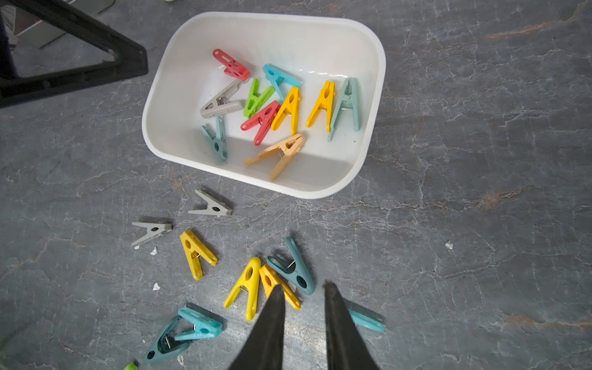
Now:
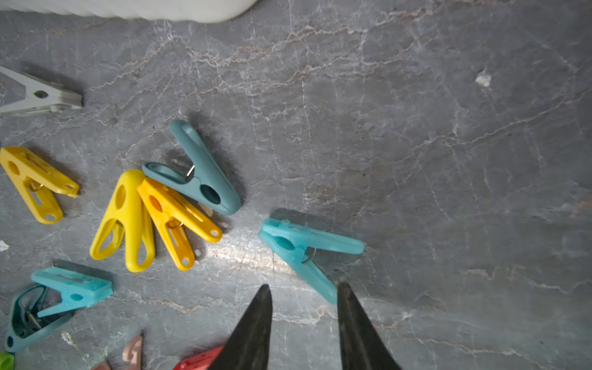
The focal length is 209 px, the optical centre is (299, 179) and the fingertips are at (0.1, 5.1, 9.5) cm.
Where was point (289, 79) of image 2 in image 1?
[348, 224]
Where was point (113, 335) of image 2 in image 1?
[214, 362]
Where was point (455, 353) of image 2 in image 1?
out of view
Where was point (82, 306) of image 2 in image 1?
[206, 337]
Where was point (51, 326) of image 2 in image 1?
[182, 348]
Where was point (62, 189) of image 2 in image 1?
[211, 261]
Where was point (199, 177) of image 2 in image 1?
[297, 271]
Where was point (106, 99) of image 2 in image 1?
[245, 214]
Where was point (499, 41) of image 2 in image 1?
[456, 228]
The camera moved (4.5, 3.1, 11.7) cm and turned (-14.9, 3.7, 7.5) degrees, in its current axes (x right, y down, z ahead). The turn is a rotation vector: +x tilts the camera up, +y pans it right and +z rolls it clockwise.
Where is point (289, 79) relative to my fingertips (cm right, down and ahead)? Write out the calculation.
In image 1: (348, 224)
Lens distortion: small, but non-square pixels can throw off triangulation
Estimated depth ≈ 11.6 cm
Right of the camera ≈ -0.6 cm
Down from the camera ≈ -5.2 cm
From the fingertips = (right, down, depth) − fingertips = (-0.6, -5.2, 11.6) − (0.1, 5.1, 9.5) = (-0.7, -10.3, 2.1) cm
Between the fingers? no
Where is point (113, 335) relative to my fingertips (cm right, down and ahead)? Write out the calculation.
In image 1: (214, 362)
Lens distortion: small
With the camera's turn undone = (214, 362) rotated by (14.9, -3.7, -7.5) degrees = (232, 293)
Disparity in x = 232 − 113 = 119 px
Pixels from centre = 232 − 299 = -67 px
Depth = (focal length × move right − pixels from centre × move ahead) ÷ disparity = (209 × 4.5 − (-67) × 11.7) ÷ 119 = (940.5 − (-783.9)) ÷ 119 = 1724.4 ÷ 119 = 14.5 cm
Right of the camera ≈ -13.0 cm
Down from the camera ≈ 10.1 cm
From the fingertips = (right, down, depth) − fingertips = (-13.0, 10.1, 14.5) − (0.1, 5.1, 9.5) = (-13.1, 5.0, 5.0) cm
Between the fingers? no
